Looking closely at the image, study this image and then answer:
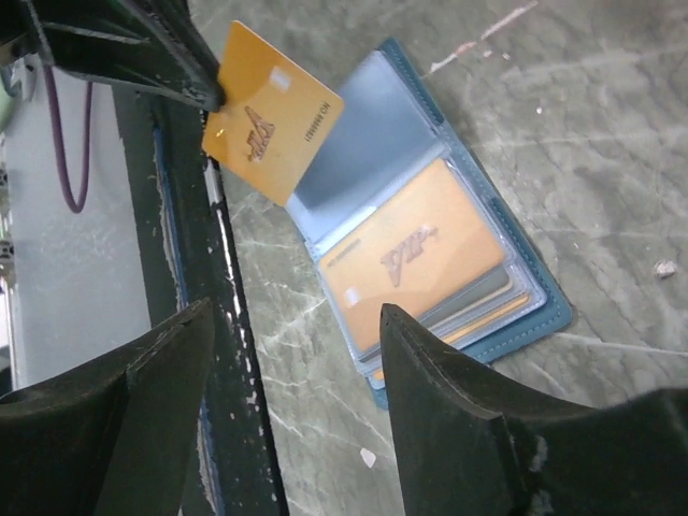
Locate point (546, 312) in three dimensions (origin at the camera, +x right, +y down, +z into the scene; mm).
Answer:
(79, 21, 188)

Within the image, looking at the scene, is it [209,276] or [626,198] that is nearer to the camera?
[626,198]

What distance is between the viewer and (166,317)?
1.209 ft

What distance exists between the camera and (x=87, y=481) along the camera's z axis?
0.212 feet

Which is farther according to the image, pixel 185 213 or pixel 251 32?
pixel 185 213

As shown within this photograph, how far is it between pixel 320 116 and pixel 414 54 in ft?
0.236

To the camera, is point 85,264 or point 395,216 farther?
point 85,264

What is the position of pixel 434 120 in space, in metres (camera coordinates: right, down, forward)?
(0.041, -0.062, 0.215)

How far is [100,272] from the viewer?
1.490 ft

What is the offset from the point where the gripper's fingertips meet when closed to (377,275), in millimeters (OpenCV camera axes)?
(32, -10, 76)

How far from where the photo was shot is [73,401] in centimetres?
6.9

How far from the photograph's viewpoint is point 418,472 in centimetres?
9.5

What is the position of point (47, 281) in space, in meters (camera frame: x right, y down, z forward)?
(-0.372, 0.029, 0.558)

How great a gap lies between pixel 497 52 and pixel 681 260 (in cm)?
10.9

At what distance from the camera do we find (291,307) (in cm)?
28.2

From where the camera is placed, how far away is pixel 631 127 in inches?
6.79

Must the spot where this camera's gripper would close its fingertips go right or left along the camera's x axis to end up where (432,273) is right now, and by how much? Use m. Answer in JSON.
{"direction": "right", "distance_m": 0.054}

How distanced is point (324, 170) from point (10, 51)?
0.153 meters

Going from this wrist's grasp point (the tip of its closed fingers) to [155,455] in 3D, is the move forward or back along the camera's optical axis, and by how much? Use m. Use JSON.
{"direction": "back", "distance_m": 0.056}

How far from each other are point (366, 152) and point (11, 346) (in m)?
0.703

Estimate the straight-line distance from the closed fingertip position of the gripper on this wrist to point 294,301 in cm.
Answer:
13.4

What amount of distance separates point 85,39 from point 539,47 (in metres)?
0.195

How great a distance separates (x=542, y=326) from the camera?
0.189 m

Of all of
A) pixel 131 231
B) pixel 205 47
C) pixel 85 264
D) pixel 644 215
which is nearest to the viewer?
pixel 644 215

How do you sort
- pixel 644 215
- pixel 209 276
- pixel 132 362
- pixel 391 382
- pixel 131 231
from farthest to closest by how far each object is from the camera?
pixel 131 231 > pixel 209 276 > pixel 644 215 > pixel 391 382 > pixel 132 362

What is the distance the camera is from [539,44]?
19.2 cm

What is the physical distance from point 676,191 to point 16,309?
30.21 inches
